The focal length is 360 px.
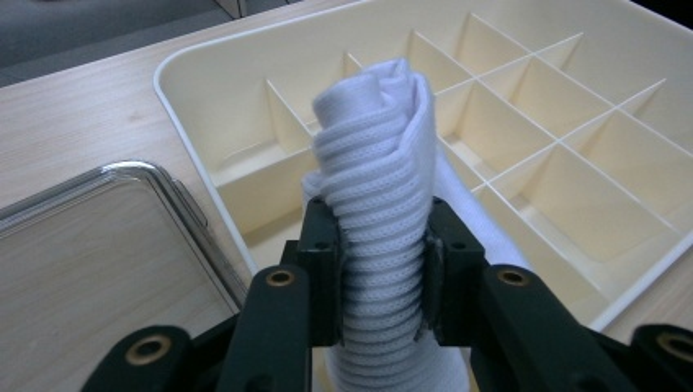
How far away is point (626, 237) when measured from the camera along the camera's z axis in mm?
180

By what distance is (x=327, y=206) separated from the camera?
0.093 m

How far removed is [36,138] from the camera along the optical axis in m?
0.239

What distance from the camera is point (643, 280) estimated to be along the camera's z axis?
114mm

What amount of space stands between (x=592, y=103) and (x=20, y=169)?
36.2 cm

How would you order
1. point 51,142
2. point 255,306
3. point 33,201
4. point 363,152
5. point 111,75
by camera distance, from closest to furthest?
1. point 255,306
2. point 363,152
3. point 33,201
4. point 51,142
5. point 111,75

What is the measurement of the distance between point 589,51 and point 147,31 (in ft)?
5.447

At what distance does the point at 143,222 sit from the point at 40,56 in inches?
63.82

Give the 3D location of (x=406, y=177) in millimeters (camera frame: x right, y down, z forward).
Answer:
(14, -5, 85)

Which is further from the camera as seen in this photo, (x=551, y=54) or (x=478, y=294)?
(x=551, y=54)

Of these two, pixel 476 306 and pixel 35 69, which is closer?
pixel 476 306

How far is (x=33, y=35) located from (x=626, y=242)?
195.4cm

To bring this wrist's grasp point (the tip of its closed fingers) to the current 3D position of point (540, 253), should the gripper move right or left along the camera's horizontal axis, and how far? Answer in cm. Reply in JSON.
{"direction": "right", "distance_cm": 7.8}

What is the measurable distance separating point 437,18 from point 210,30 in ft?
0.687

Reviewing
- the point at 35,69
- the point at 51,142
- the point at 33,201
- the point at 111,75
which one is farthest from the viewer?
the point at 35,69

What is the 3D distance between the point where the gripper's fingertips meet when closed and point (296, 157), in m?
0.076

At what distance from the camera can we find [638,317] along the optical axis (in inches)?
7.41

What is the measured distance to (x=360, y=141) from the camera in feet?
0.276

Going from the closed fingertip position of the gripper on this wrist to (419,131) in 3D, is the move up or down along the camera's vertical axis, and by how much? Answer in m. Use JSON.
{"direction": "up", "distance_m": 0.024}

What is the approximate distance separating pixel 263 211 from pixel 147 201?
7.6 centimetres

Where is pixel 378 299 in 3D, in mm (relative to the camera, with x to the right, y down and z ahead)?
(8, 25, 86)

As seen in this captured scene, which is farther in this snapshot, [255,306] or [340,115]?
[340,115]

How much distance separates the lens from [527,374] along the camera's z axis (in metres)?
0.049

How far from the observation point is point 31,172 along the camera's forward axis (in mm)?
223

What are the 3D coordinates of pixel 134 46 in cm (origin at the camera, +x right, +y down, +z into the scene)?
(-83.3, -58.9, 138.3)

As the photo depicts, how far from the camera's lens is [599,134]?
0.222 metres

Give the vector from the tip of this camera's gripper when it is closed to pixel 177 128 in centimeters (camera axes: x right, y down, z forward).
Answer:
(-7.9, -3.5, 3.2)
